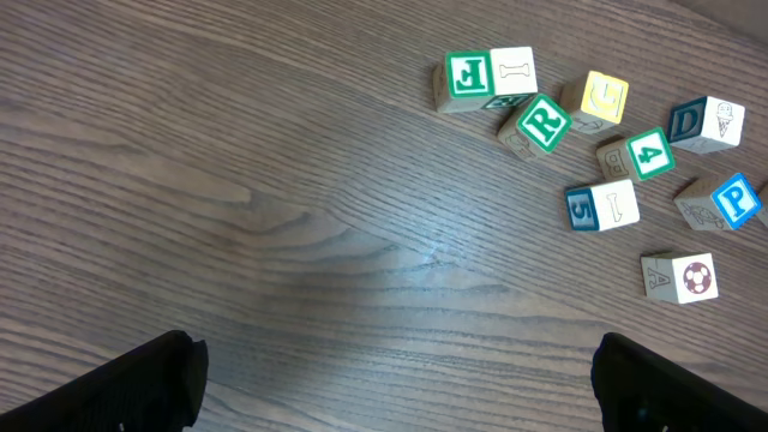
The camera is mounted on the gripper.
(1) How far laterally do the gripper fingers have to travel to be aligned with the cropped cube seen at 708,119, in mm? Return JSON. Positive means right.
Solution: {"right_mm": 225}
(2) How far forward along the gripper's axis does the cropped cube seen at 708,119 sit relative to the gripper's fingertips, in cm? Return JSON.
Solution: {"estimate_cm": 20.1}
